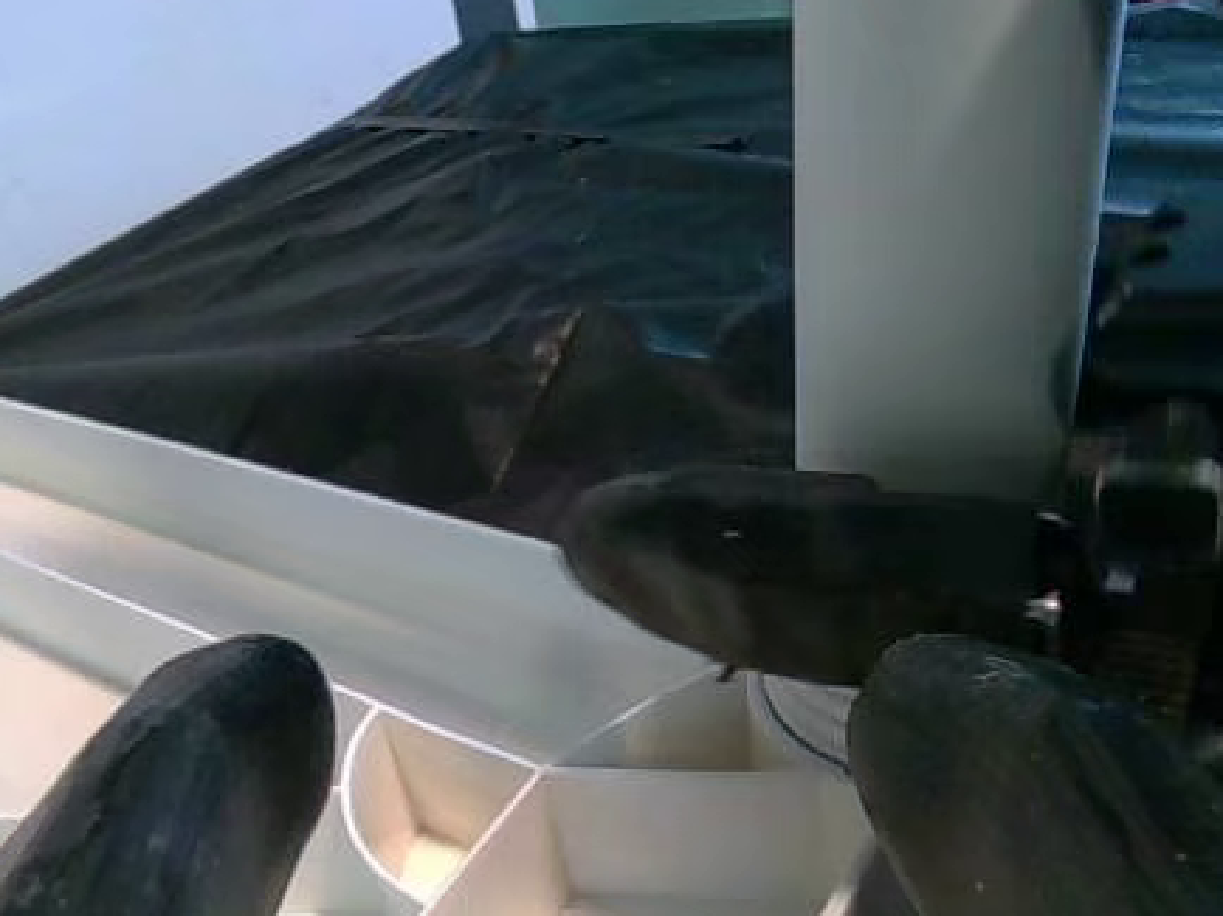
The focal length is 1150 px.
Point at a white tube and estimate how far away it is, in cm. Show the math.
Position in the image: (956, 26)
Opposite edges: (796, 202), (1097, 202)
Apparent size = 1097 − 796 = 301 px
Actual size ≈ 3.8 cm
Depth = focal length × actual size ÷ apparent size = 1150 × 3.8 ÷ 301 = 14.5 cm
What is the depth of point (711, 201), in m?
0.459
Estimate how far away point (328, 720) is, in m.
0.101
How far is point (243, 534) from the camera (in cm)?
29.0
